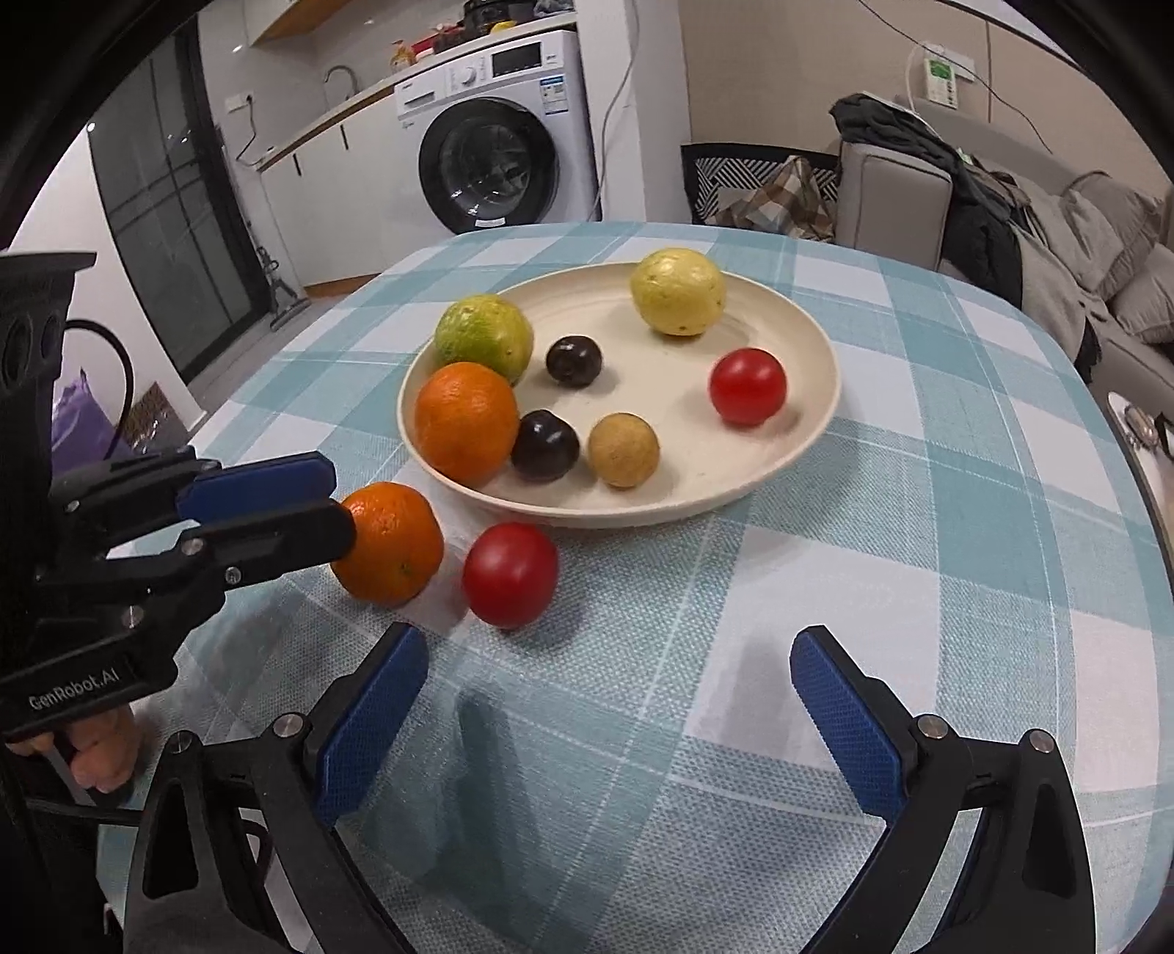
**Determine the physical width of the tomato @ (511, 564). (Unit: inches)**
1.1 in

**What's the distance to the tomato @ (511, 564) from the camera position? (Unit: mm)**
123 mm

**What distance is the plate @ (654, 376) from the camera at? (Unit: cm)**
20.7 cm

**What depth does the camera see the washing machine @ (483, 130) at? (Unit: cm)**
95.0 cm

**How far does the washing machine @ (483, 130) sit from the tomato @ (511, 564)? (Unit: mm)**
1449 mm

